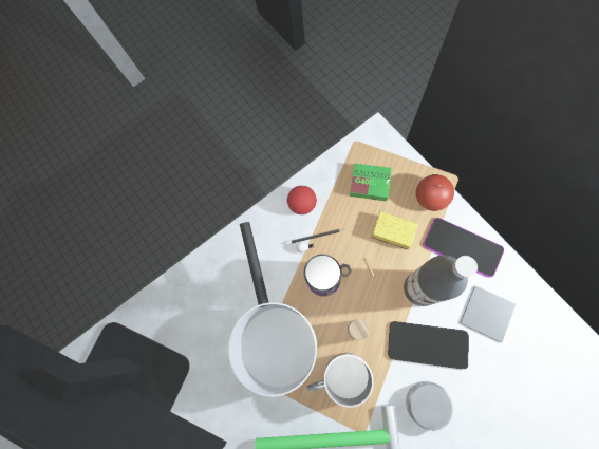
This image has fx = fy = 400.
dist the cylinder at (358, 330) to the pot at (269, 338): 19.6 cm.
the cylinder at (358, 330) depth estimate: 79.7 cm.
camera-to-pot at (269, 338) distance: 86.6 cm.
closer to viewer the hammer at (343, 438) vs the spot at (197, 114): The hammer at (343, 438).
distance from camera to the can at (322, 275): 78.6 cm.
extra camera distance the spot at (393, 74) compared to the spot at (527, 57): 107.4 cm.
depth at the spot at (287, 335): 86.5 cm.
sensor-to-spot at (472, 410) distance: 80.6 cm.
